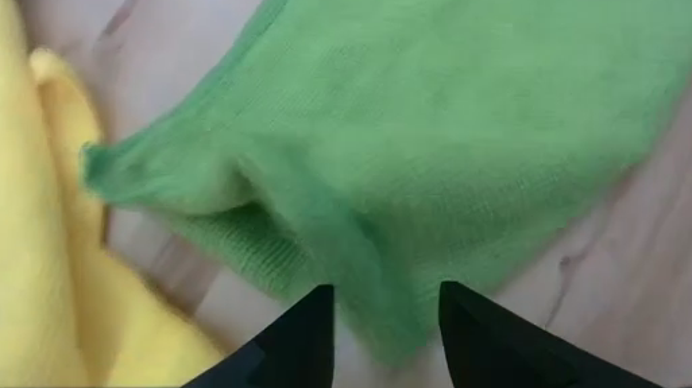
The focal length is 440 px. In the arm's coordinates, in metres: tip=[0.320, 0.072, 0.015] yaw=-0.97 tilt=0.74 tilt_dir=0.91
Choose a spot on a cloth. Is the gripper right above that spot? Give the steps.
Cloth: pixel (35, 315)
Where the gripper would land: (397, 315)
Error right in the image ≈ -0.115 m
Error up in the image ≈ 0.001 m
Image right, in the arm's axes = (cos(yaw), sin(yaw)) = (cos(-0.97), sin(-0.97)) = (0.565, -0.825)
Image up, in the arm's axes = (-sin(yaw), cos(yaw)) = (0.825, 0.565)
Move = error right · image right + error up · image up = -0.115 · (0.565, -0.825) + 0.001 · (0.825, 0.565) = (-0.064, 0.095) m
New position = tip + move = (0.320, 0.072) + (-0.064, 0.095) = (0.256, 0.167) m
Length of the move = √((-0.064)² + 0.095²) = 0.115 m
Lined up (within 0.02 m)? 0.115 ≥ 0.02, so no
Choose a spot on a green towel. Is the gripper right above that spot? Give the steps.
Green towel: pixel (418, 116)
Where the gripper would land: (397, 315)
Error right in the image ≈ 0.011 m
Error up in the image ≈ 0.063 m
Image right, in the arm's axes = (cos(yaw), sin(yaw)) = (cos(-0.97), sin(-0.97)) = (0.565, -0.825)
Image up, in the arm's axes = (-sin(yaw), cos(yaw)) = (0.825, 0.565)
Move = error right · image right + error up · image up = 0.011 · (0.565, -0.825) + 0.063 · (0.825, 0.565) = (0.058, 0.027) m
New position = tip + move = (0.320, 0.072) + (0.058, 0.027) = (0.378, 0.099) m
Length of the move = √(0.058² + 0.027²) = 0.064 m
Lined up (within 0.02 m)? 0.064 ≥ 0.02, so no
